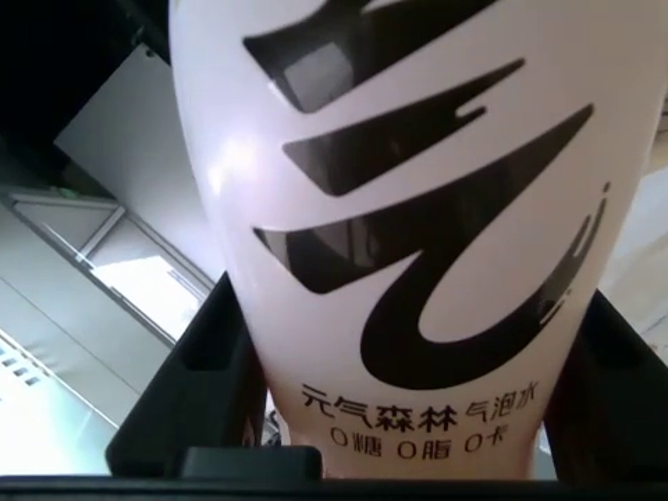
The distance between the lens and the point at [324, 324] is 7cm.
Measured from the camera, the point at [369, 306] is 6cm away.
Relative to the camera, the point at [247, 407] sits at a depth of 8cm.
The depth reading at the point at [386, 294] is 6cm.
